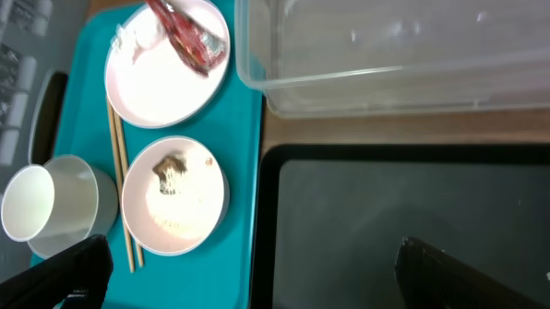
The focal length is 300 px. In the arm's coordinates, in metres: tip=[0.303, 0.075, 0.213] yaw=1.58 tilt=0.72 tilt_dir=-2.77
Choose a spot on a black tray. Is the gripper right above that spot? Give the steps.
Black tray: at (402, 226)
Going straight down, the gripper lands at: (318, 225)
Gap right in the picture ≈ 0.076 m
Gap up in the picture ≈ 0.000 m
Picture right, in the arm's axes = (cos(yaw), sin(yaw)) = (cos(1.58), sin(1.58)) = (-0.009, 1.000)
Picture up, in the arm's axes = (-sin(yaw), cos(yaw)) = (-1.000, -0.009)
Move = gap right × picture right + gap up × picture up = 0.076 × (-0.009, 1.000) + 0.000 × (-1.000, -0.009) = (-0.001, 0.076) m
Target = tip + move = (0.303, 0.075) + (-0.001, 0.076) = (0.302, 0.151) m
Distance to move = √((-0.001)² + 0.076²) = 0.076 m
Lined up (within 0.02 m)? 0.076 ≥ 0.02, so no
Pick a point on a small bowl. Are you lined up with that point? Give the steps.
Small bowl: at (185, 207)
Going straight down, the gripper lands at: (318, 225)
Gap right in the picture ≈ -0.144 m
Gap up in the picture ≈ 0.018 m
Picture right, in the arm's axes = (cos(yaw), sin(yaw)) = (cos(1.58), sin(1.58)) = (-0.009, 1.000)
Picture up, in the arm's axes = (-sin(yaw), cos(yaw)) = (-1.000, -0.009)
Move = gap right × picture right + gap up × picture up = -0.144 × (-0.009, 1.000) + 0.018 × (-1.000, -0.009) = (-0.017, -0.144) m
Target = tip + move = (0.303, 0.075) + (-0.017, -0.144) = (0.286, -0.069) m
Distance to move = √((-0.017)² + (-0.144)²) = 0.145 m
Lined up (within 0.02 m)? 0.145 ≥ 0.02, so no
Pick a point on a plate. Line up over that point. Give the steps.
Plate: at (163, 78)
Going straight down, the gripper lands at: (318, 225)
Gap right in the picture ≈ -0.193 m
Gap up in the picture ≈ 0.185 m
Picture right, in the arm's axes = (cos(yaw), sin(yaw)) = (cos(1.58), sin(1.58)) = (-0.009, 1.000)
Picture up, in the arm's axes = (-sin(yaw), cos(yaw)) = (-1.000, -0.009)
Move = gap right × picture right + gap up × picture up = -0.193 × (-0.009, 1.000) + 0.185 × (-1.000, -0.009) = (-0.183, -0.195) m
Target = tip + move = (0.303, 0.075) + (-0.183, -0.195) = (0.120, -0.120) m
Distance to move = √((-0.183)² + (-0.195)²) = 0.267 m
Lined up already (within 0.02 m)? 0.267 ≥ 0.02, so no
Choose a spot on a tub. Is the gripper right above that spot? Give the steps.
Tub: at (393, 32)
Going straight down, the gripper lands at: (318, 225)
Gap right in the picture ≈ 0.088 m
Gap up in the picture ≈ 0.198 m
Picture right, in the arm's axes = (cos(yaw), sin(yaw)) = (cos(1.58), sin(1.58)) = (-0.009, 1.000)
Picture up, in the arm's axes = (-sin(yaw), cos(yaw)) = (-1.000, -0.009)
Move = gap right × picture right + gap up × picture up = 0.088 × (-0.009, 1.000) + 0.198 × (-1.000, -0.009) = (-0.199, 0.086) m
Target = tip + move = (0.303, 0.075) + (-0.199, 0.086) = (0.104, 0.161) m
Distance to move = √((-0.199)² + 0.086²) = 0.217 m
Lined up (within 0.02 m)? 0.217 ≥ 0.02, so no
